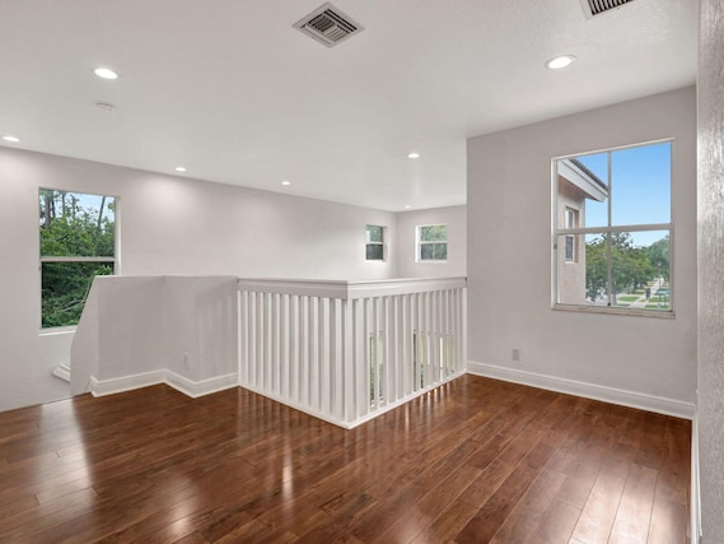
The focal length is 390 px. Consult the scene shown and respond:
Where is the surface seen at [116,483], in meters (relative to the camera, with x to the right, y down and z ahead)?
(-1.33, 1.14, 2.08)

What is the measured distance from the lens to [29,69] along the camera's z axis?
8.65ft

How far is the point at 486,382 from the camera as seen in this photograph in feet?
12.3

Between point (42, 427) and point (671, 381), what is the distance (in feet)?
15.3

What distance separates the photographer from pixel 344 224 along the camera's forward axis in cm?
852

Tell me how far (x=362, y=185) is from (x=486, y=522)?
5.49m

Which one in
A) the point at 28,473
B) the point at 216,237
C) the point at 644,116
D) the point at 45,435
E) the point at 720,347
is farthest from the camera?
the point at 216,237

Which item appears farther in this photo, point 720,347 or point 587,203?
point 587,203

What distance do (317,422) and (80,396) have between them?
7.13 ft

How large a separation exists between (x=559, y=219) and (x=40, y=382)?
19.5 ft

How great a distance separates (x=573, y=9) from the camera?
84.9 inches

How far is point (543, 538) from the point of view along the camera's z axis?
1719 mm

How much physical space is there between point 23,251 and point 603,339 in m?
6.00

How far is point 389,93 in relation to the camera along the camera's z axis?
3104 mm

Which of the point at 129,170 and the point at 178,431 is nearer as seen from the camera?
the point at 178,431

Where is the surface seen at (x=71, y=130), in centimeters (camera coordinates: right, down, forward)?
(-286, -139, 376)

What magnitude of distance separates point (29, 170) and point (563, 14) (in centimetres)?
537

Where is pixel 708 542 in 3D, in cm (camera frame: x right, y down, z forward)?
(45, 35, 52)

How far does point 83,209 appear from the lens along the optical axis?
4.86m

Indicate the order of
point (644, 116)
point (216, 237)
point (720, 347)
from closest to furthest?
point (720, 347)
point (644, 116)
point (216, 237)

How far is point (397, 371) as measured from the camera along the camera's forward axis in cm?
320

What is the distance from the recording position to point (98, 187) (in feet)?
15.9

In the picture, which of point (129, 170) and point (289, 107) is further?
point (129, 170)
